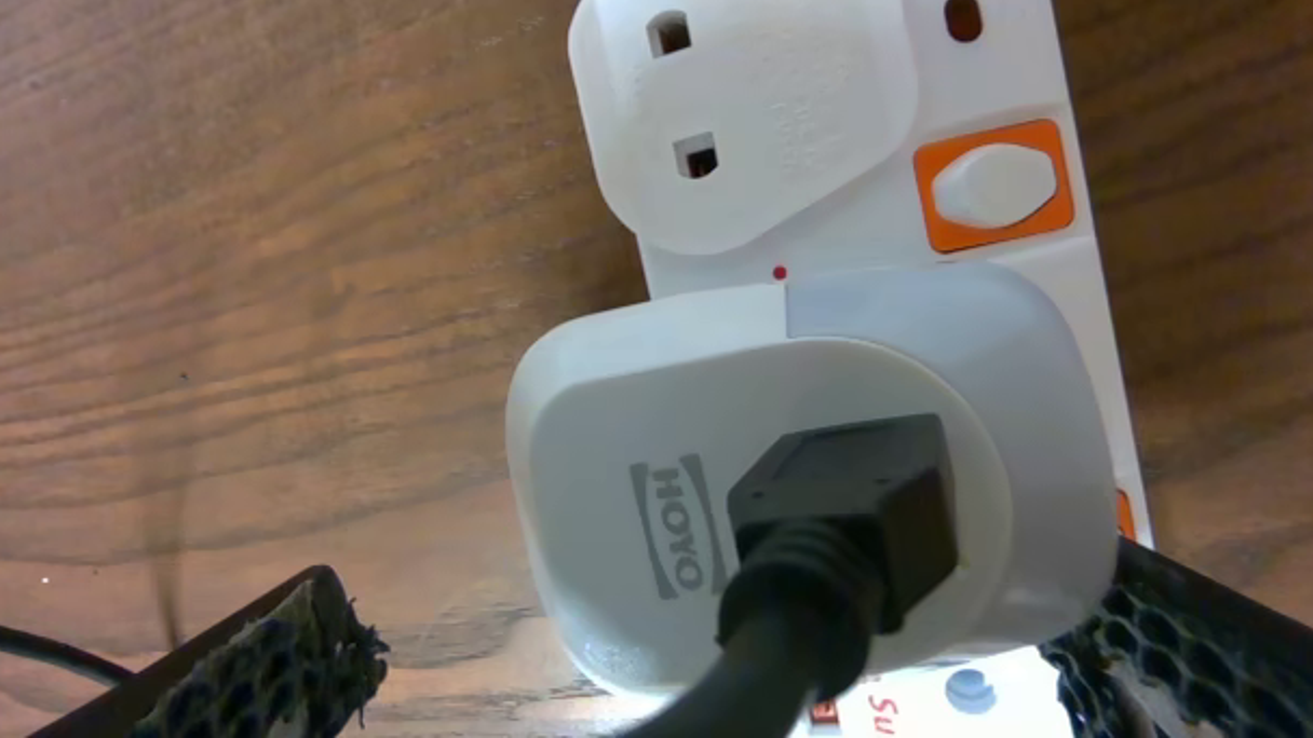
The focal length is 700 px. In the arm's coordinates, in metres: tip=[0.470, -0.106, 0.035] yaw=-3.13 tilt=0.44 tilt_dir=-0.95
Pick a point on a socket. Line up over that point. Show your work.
Socket: at (1000, 37)
Spot straight below the gripper: (667, 602)
Offset right in the picture ~ 0.043 m
Offset up in the picture ~ 0.079 m
Picture right, in the arm's axes = (cos(yaw), sin(yaw)) = (cos(-3.13), sin(-3.13)) = (-1.000, -0.012)
Picture up, in the arm's axes = (-sin(yaw), cos(yaw)) = (0.012, -1.000)
Move = offset right * picture right + offset up * picture up = 0.043 * (-1.000, -0.012) + 0.079 * (0.012, -1.000) = (-0.042, -0.080) m
Goal = tip + move = (0.470, -0.106) + (-0.042, -0.080) = (0.428, -0.186) m
Length of the move = sqrt((-0.042)**2 + (-0.080)**2) = 0.090 m
Lined up already (within 0.02 m)? 0.090 >= 0.02, so no
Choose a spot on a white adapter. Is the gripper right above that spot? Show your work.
White adapter: at (633, 424)
Spot straight below the gripper: (667, 602)
Offset right in the picture ~ 0.000 m
Offset up in the picture ~ 0.027 m
Picture right, in the arm's axes = (cos(yaw), sin(yaw)) = (cos(-3.13), sin(-3.13)) = (-1.000, -0.012)
Picture up, in the arm's axes = (-sin(yaw), cos(yaw)) = (0.012, -1.000)
Move = offset right * picture right + offset up * picture up = 0.000 * (-1.000, -0.012) + 0.027 * (0.012, -1.000) = (0.000, -0.027) m
Goal = tip + move = (0.470, -0.106) + (0.000, -0.027) = (0.470, -0.133) m
Length of the move = sqrt(0.000**2 + (-0.027)**2) = 0.027 m
Lined up (within 0.02 m)? 0.027 >= 0.02, so no
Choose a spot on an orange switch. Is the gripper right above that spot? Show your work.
Orange switch: at (990, 188)
Spot straight below the gripper: (667, 602)
Offset right in the picture ~ 0.042 m
Offset up in the picture ~ 0.058 m
Picture right, in the arm's axes = (cos(yaw), sin(yaw)) = (cos(-3.13), sin(-3.13)) = (-1.000, -0.012)
Picture up, in the arm's axes = (-sin(yaw), cos(yaw)) = (0.012, -1.000)
Move = offset right * picture right + offset up * picture up = 0.042 * (-1.000, -0.012) + 0.058 * (0.012, -1.000) = (-0.041, -0.059) m
Goal = tip + move = (0.470, -0.106) + (-0.041, -0.059) = (0.429, -0.165) m
Length of the move = sqrt((-0.041)**2 + (-0.059)**2) = 0.072 m
Lined up (within 0.02 m)? 0.072 >= 0.02, so no
